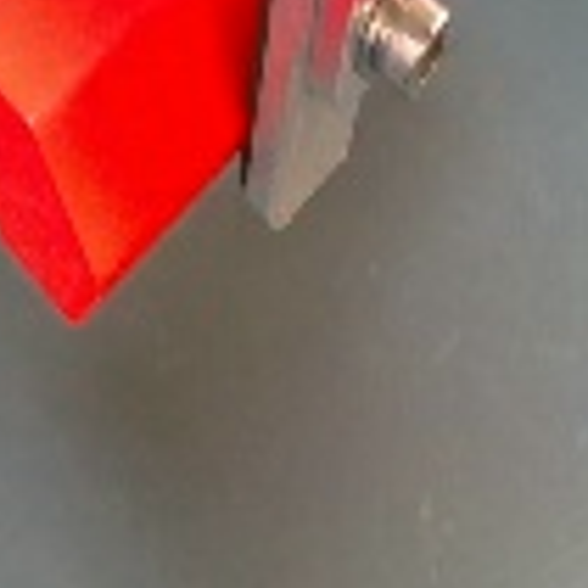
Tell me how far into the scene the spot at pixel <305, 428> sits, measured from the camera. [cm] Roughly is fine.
22 centimeters.
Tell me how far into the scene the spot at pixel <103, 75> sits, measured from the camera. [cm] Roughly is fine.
12 centimeters.
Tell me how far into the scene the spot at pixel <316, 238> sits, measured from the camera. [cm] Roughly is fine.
25 centimeters.
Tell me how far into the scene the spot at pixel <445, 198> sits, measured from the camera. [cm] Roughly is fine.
26 centimeters.
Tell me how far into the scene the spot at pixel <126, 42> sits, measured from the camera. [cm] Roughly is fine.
12 centimeters.
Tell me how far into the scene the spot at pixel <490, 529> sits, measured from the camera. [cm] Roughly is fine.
22 centimeters.
